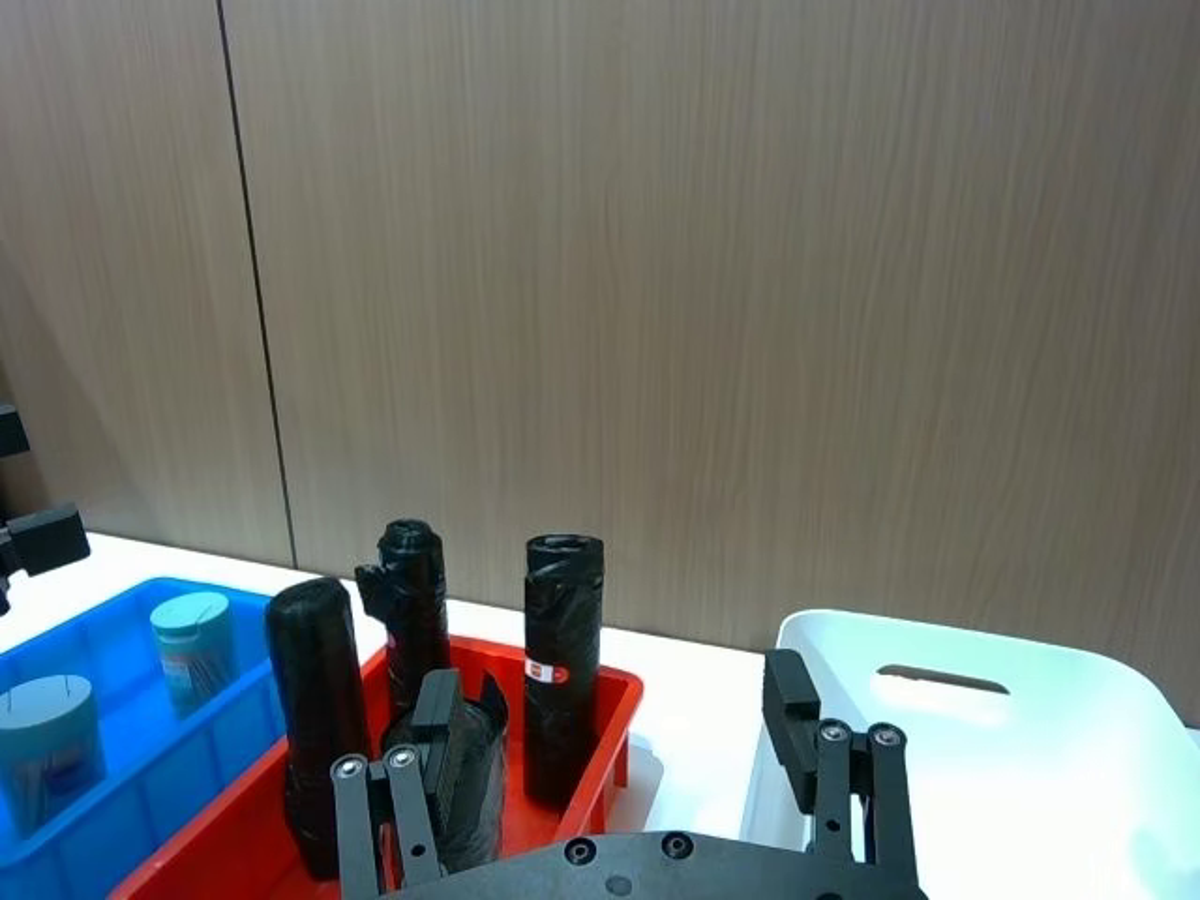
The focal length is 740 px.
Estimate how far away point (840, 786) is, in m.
0.126
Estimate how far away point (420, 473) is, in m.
0.664
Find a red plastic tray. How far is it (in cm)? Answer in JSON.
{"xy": [235, 852], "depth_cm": 36.2}
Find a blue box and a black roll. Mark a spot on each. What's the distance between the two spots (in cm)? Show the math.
Blue box: at (169, 764), depth ≈ 39.7 cm
Black roll: at (565, 580), depth ≈ 41.0 cm
Offset in the image plane ≈ 23.6 cm
Depth offset = 41.0 − 39.7 = 1.3 cm
Distance = √(offset in the image plane² + depth offset²) = √(23.6² + 1.3²) = 23.6 cm
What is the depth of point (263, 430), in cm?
70.3
